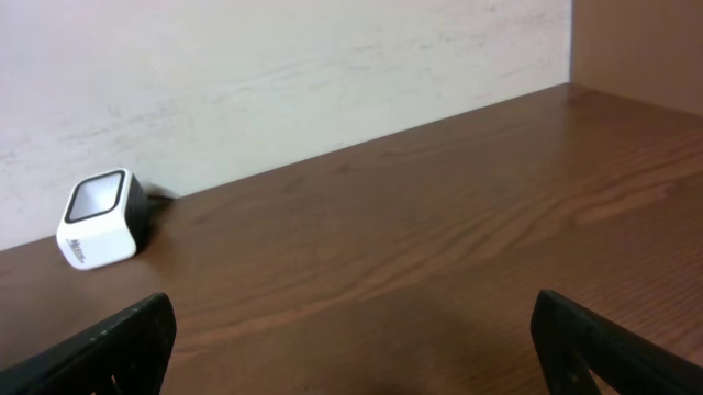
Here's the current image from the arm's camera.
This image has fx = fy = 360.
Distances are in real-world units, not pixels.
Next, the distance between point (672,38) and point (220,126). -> 63.0 cm.
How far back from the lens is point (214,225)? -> 48.5 cm.
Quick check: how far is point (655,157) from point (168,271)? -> 56.9 cm.
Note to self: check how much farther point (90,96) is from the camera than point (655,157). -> 10.7 cm.
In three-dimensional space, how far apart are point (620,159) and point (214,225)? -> 50.5 cm.
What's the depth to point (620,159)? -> 40.2 cm.
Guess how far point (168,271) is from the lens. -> 41.9 cm.
